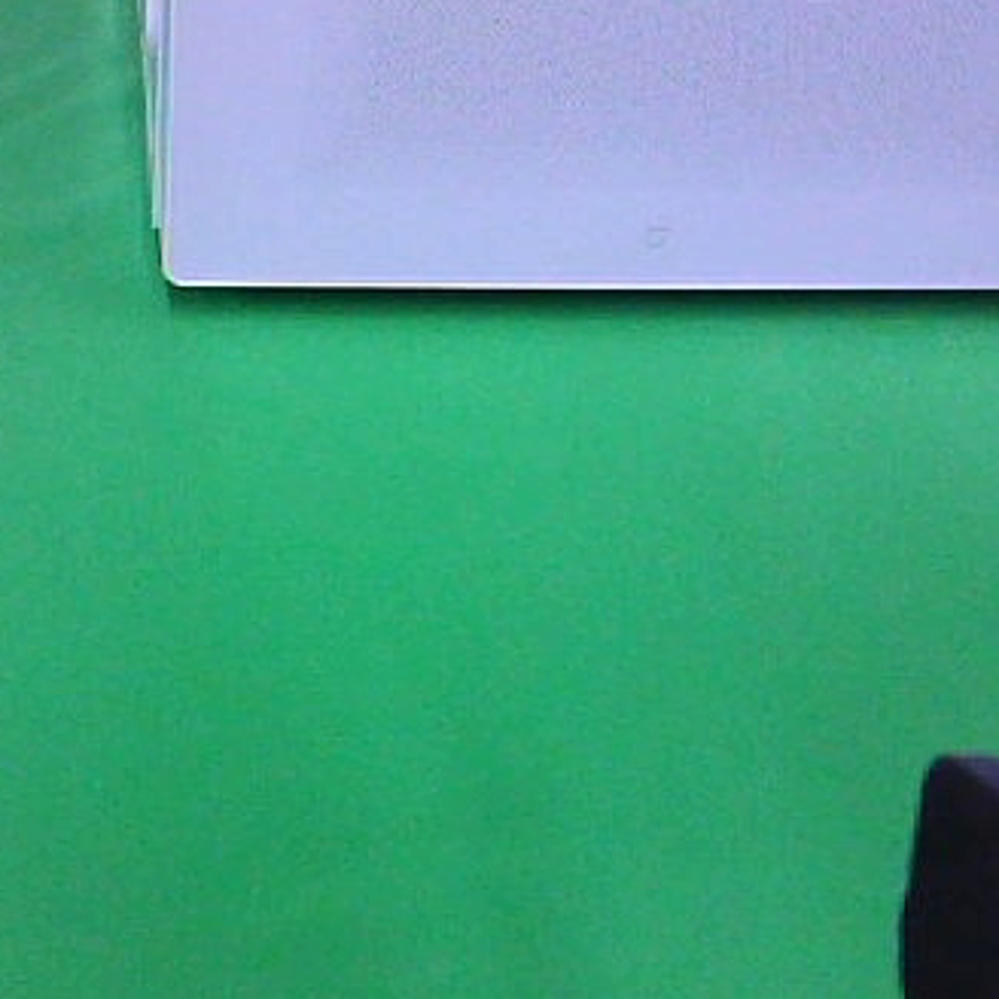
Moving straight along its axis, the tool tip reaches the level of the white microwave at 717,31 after 35.6 cm.
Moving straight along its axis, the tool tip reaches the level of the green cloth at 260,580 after 30.0 cm.
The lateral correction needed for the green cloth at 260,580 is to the left.
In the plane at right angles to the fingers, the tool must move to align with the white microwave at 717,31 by 12.3 cm right and 3.9 cm up.
